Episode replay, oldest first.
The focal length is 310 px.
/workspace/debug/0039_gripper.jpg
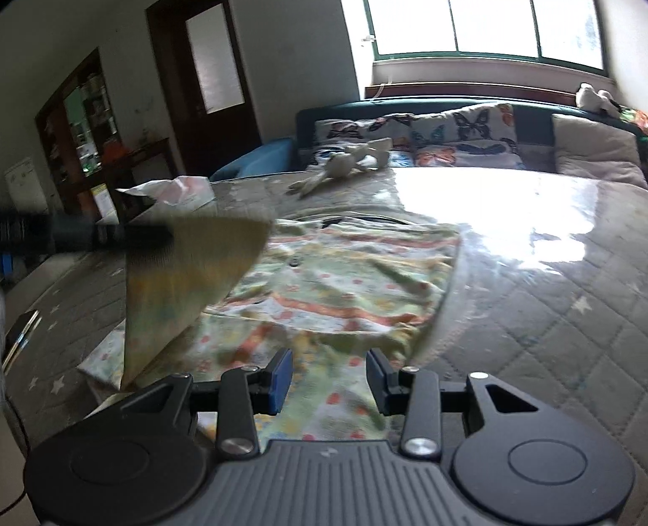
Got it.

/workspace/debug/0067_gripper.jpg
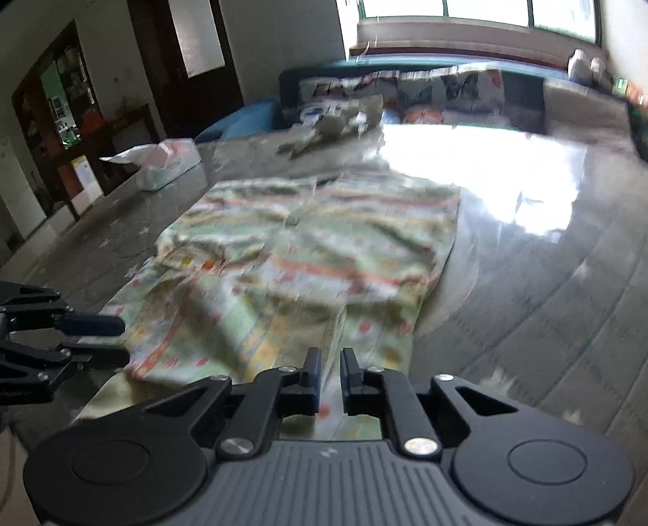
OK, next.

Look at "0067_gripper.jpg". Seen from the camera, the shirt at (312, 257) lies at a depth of 28.8 centimetres.
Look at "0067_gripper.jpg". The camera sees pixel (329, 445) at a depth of 5.5 centimetres.
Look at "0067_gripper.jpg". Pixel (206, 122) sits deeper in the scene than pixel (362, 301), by 209.8 centimetres.
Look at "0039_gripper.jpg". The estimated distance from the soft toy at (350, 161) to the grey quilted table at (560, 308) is 44.5 centimetres.
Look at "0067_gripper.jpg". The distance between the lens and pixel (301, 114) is 161.5 centimetres.
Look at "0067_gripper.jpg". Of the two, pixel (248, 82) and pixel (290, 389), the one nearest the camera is pixel (290, 389).
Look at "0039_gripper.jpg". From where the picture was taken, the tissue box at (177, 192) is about 56.2 centimetres away.
